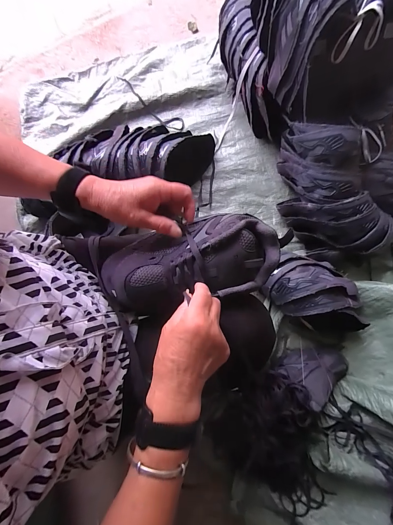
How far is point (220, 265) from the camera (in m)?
0.320
